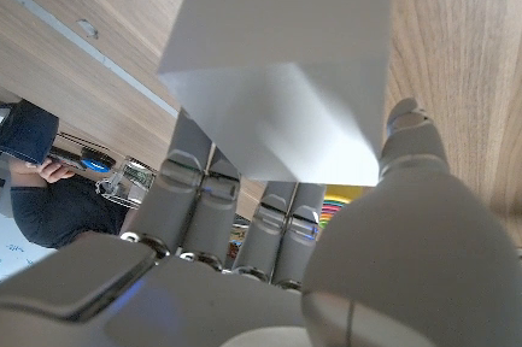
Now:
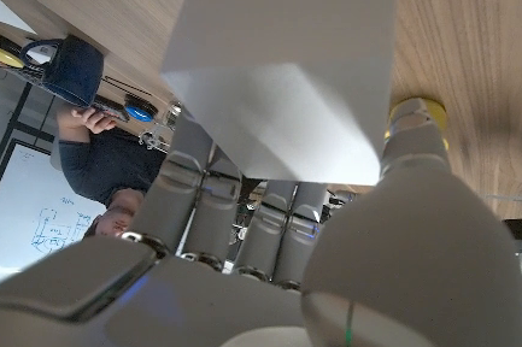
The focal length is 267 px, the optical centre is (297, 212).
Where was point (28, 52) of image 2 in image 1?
out of view
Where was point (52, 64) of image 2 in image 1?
[5, 123]
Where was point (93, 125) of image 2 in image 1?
[48, 175]
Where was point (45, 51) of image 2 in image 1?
out of view
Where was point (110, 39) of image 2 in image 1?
[62, 111]
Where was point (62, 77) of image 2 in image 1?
[15, 133]
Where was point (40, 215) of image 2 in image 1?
out of view
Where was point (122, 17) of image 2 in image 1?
[73, 98]
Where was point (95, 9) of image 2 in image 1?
[47, 90]
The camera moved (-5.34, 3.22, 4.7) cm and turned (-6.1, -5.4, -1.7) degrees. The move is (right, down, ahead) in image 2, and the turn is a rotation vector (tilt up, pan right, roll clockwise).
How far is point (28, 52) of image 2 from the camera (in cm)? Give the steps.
Same point in image 1: out of view, so can't triangulate
Depth by eye ≈ 51.7 cm
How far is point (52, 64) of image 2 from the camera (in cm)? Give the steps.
Same point in image 1: (5, 123)
Lens distortion: small, but non-square pixels can throw off triangulation
Depth by eye ≈ 51.7 cm
